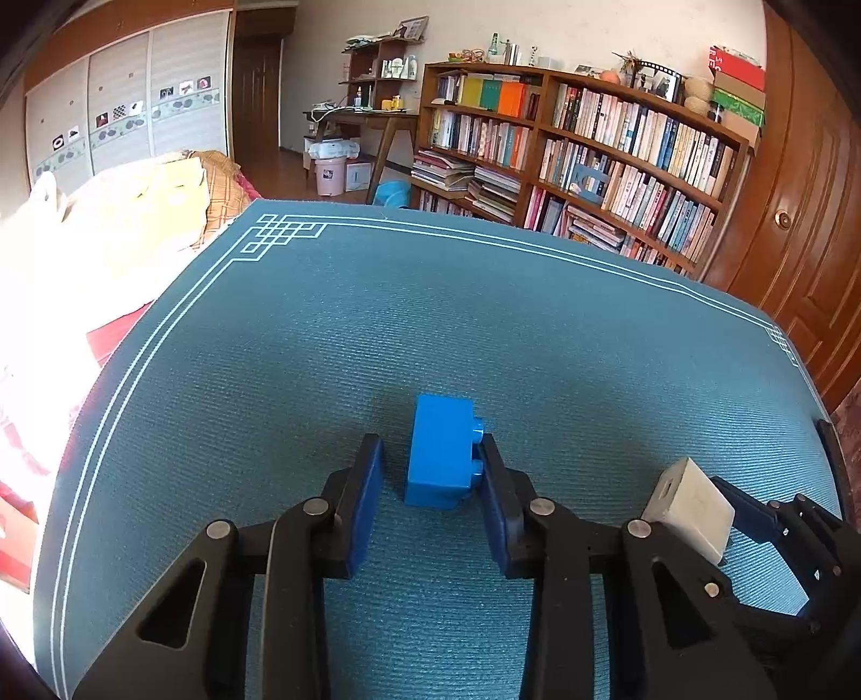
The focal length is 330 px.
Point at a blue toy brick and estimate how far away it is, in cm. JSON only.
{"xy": [444, 470], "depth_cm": 9.7}
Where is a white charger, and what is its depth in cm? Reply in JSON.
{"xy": [686, 502], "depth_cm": 9.9}
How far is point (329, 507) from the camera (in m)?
0.075
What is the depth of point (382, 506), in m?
0.115
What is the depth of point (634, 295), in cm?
24.8
